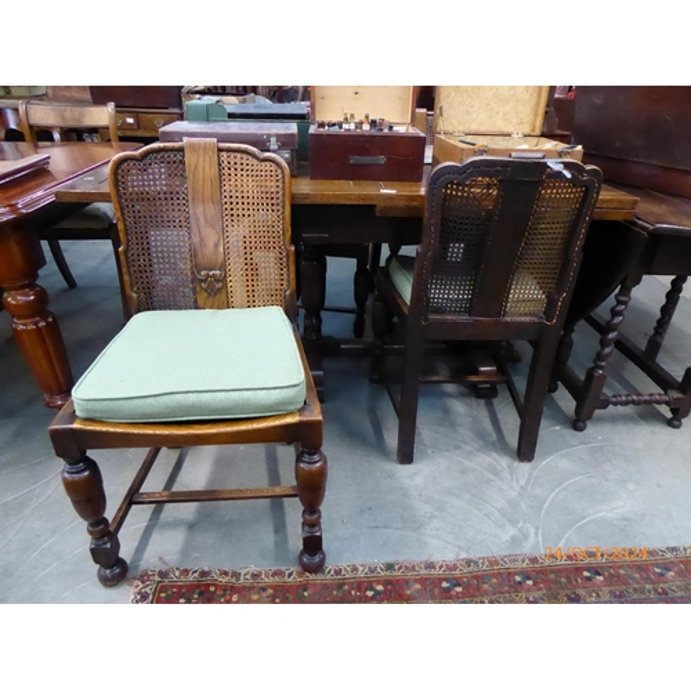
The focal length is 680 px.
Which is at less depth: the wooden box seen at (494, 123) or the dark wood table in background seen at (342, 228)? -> It looks like the dark wood table in background is nearer.
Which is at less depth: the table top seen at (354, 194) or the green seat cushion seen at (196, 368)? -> It looks like the green seat cushion is nearer.
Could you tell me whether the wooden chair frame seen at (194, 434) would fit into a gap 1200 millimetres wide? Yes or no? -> yes
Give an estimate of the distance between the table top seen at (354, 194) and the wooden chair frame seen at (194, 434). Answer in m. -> Estimated: 0.709 metres.
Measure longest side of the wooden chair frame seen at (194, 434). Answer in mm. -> About 901 millimetres, I think.
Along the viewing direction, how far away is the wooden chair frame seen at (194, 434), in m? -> Roughly 1.311 metres from the viewpoint.
